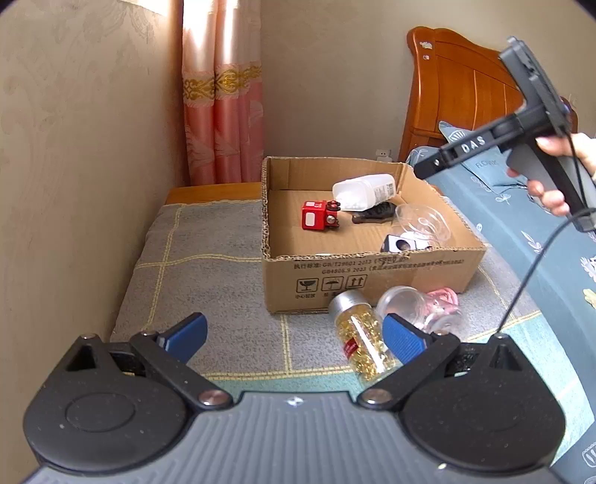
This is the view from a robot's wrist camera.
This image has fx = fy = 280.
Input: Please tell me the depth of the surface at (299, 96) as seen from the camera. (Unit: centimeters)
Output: 112.2 centimeters.
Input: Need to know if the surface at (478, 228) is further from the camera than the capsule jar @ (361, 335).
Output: Yes.
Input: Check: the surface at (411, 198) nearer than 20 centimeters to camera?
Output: No.
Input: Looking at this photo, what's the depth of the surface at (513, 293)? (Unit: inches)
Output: 12.3 inches.
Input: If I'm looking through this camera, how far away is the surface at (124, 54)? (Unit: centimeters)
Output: 25.8 centimeters.
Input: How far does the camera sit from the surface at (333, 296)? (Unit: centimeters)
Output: 27.3 centimeters.
